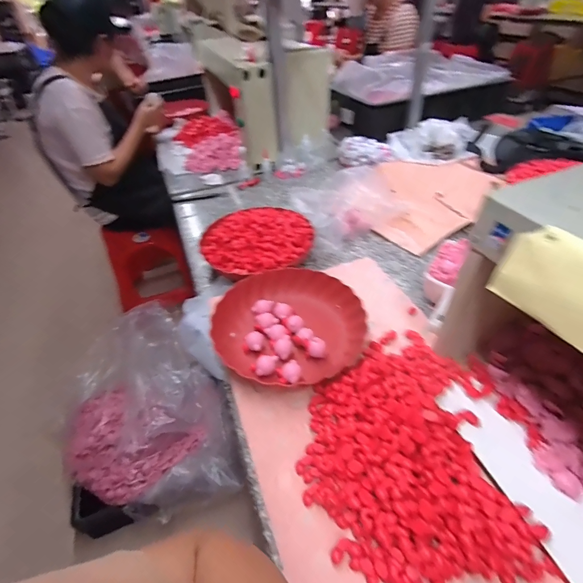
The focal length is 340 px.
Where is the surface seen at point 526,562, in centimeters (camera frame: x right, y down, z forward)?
(23.3, 26.9, 33.9)

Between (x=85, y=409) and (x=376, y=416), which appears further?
(x=85, y=409)

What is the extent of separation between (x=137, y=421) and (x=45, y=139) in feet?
2.708

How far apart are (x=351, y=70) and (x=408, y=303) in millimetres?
1048

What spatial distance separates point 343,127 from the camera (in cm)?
134.2

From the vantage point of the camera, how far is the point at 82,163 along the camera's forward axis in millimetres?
1090

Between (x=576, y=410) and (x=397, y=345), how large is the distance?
0.226m

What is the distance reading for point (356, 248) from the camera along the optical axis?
0.749 metres

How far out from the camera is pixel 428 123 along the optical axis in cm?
104.4

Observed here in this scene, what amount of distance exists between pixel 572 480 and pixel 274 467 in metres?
0.334

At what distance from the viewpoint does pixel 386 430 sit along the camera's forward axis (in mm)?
404

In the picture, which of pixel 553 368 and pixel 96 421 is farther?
pixel 96 421

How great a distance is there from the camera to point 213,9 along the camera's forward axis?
132.3cm

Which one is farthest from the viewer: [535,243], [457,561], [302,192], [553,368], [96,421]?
[96,421]

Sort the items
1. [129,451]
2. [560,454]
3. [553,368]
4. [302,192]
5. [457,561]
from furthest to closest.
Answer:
[129,451] > [302,192] > [553,368] > [560,454] > [457,561]

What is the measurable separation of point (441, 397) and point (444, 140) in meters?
0.876

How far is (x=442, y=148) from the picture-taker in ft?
3.425

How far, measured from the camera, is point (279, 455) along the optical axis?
456 millimetres

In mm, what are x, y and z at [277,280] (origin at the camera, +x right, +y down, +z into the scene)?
(-25, -21, 629)

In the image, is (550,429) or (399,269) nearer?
(550,429)

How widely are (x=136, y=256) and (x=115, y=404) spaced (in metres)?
0.646

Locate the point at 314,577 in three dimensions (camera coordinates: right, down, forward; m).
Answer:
(0.023, 0.289, 0.344)

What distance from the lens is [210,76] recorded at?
132.4 centimetres
